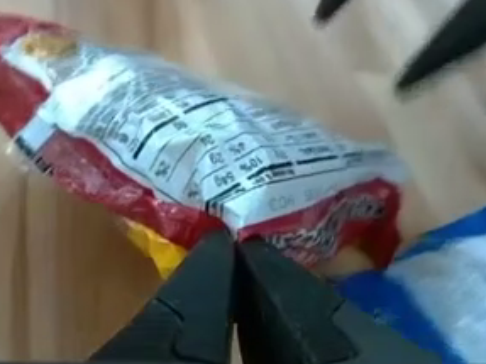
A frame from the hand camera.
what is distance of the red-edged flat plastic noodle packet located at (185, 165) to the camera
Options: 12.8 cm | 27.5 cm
12.8 cm
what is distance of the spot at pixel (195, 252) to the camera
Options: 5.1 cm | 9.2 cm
9.2 cm
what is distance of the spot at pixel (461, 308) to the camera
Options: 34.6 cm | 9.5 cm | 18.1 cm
18.1 cm
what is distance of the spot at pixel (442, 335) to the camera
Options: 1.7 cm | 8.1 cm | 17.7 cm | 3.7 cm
17.7 cm
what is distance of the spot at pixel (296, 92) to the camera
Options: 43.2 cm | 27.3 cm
27.3 cm
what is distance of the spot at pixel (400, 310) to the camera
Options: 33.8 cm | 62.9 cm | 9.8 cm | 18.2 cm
18.2 cm
